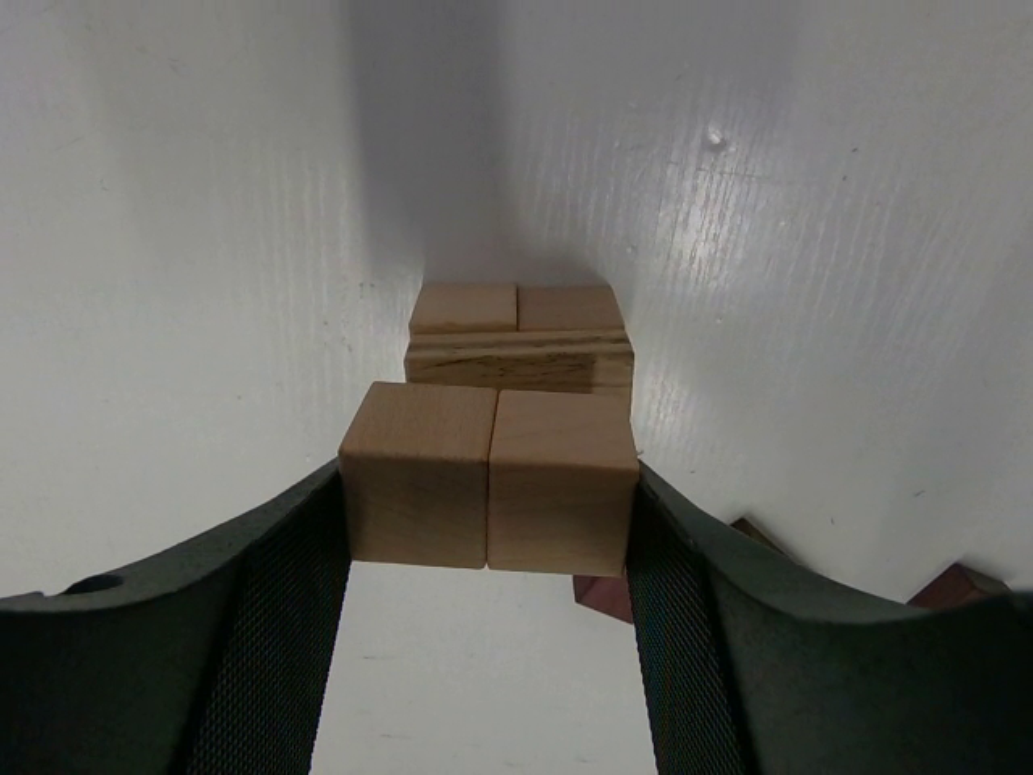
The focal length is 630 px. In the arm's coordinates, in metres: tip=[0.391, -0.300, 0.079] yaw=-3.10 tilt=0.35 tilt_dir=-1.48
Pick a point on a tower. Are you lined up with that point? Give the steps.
Tower: at (517, 343)
Spot straight below the gripper: (489, 466)
Gap right in the picture ≈ 0.006 m
Gap up in the picture ≈ 0.018 m
Picture right, in the arm's axes = (cos(yaw), sin(yaw)) = (cos(-3.10), sin(-3.10)) = (-0.999, -0.042)
Picture up, in the arm's axes = (-sin(yaw), cos(yaw)) = (0.042, -0.999)
Move = gap right × picture right + gap up × picture up = 0.006 × (-0.999, -0.042) + 0.018 × (0.042, -0.999) = (-0.005, -0.018) m
New position = tip + move = (0.391, -0.300) + (-0.005, -0.018) = (0.386, -0.318) m
Length of the move = √((-0.005)² + (-0.018)²) = 0.019 m
Lined up (within 0.02 m)? 0.019 < 0.02, so yes
